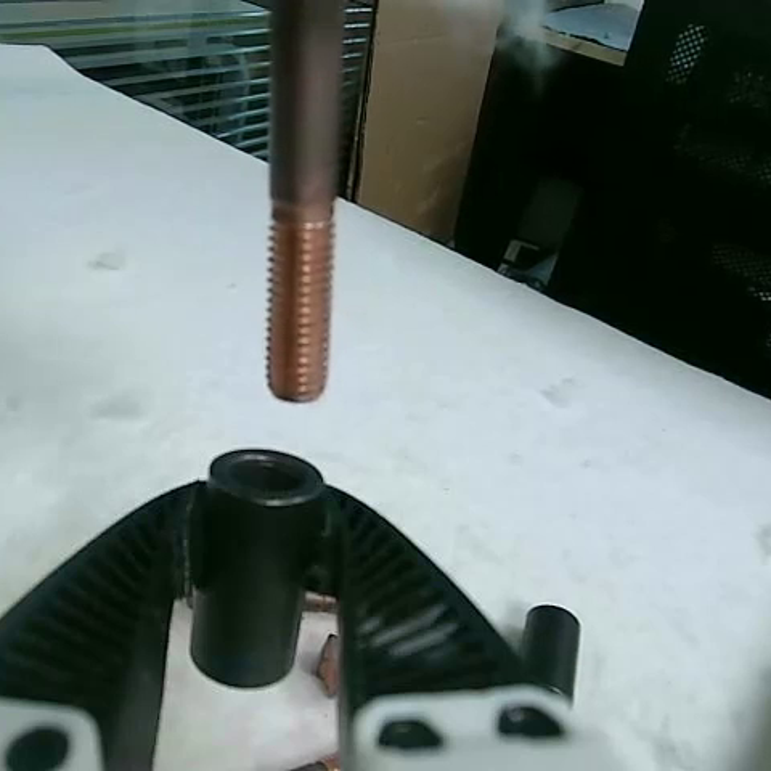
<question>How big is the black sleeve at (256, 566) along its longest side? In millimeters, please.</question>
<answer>about 43 millimeters</answer>
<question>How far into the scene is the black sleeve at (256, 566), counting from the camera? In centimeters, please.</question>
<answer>about 12.2 centimeters</answer>
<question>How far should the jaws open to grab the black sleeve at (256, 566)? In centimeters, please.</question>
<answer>about 2.0 centimeters</answer>
